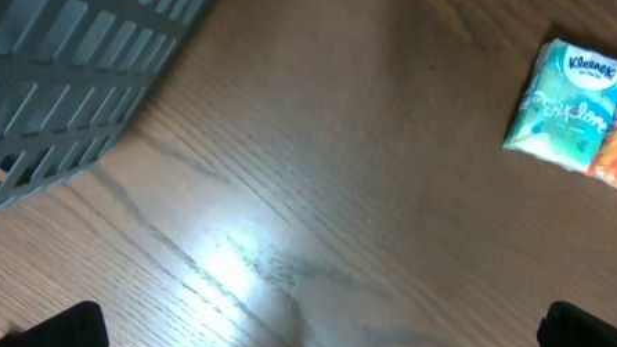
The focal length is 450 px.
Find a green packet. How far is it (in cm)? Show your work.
Position in the image: (578, 82)
Endpoints: (548, 160), (588, 50)
Size in pixels = sqrt((588 - 548)^2 + (160 - 50)^2) = 117 px
Real size: about 7.3 cm
Depth = focal length * real size / size in pixels = 450 * 7.3 / 117 = 28.1 cm
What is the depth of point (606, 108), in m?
0.279
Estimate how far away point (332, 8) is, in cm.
31.5
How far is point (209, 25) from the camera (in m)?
0.321
